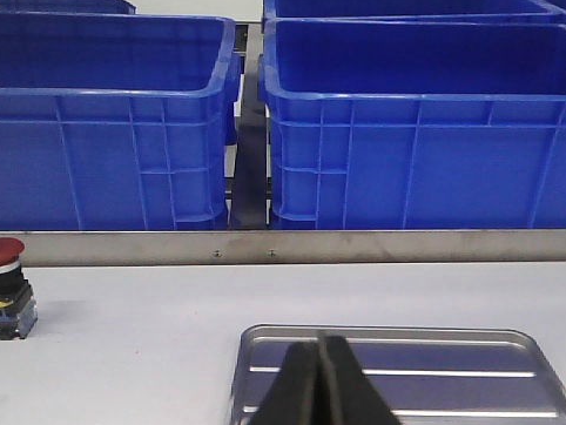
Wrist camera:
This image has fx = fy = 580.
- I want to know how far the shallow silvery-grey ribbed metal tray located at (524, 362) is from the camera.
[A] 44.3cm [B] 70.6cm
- A
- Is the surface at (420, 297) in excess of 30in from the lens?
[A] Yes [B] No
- B
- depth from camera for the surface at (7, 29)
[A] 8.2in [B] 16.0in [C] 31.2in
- C
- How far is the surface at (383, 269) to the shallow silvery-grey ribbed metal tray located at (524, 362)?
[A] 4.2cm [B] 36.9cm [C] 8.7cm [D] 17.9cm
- D
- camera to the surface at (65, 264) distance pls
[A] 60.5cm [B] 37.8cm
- A
